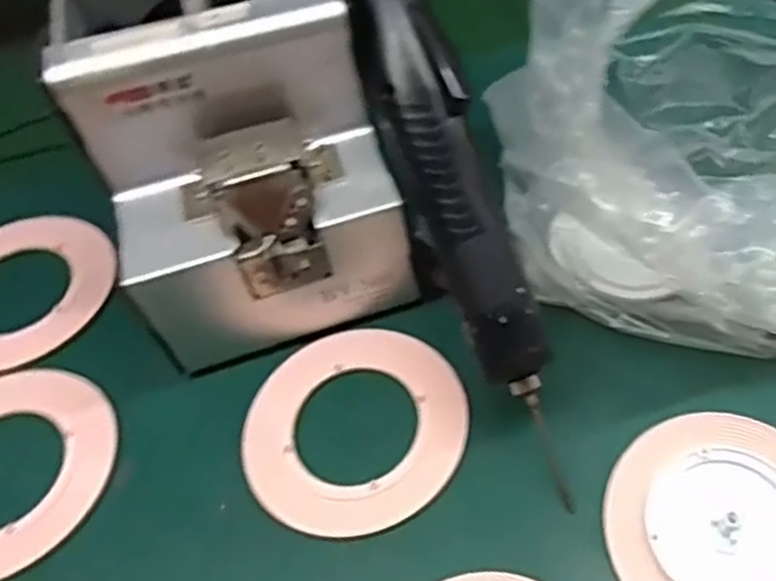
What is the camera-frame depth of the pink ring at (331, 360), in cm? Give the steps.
Opposite edges: (240, 434), (468, 433)
Physical size parallel to the image plane ≈ 10.8 cm
Size in pixels = sqrt((468 - 240)^2 + (434 - 433)^2) = 228 px
Focal length ≈ 760 px
Distance = focal length * physical size / size in pixels = 760 * 10.8 / 228 = 36.0 cm
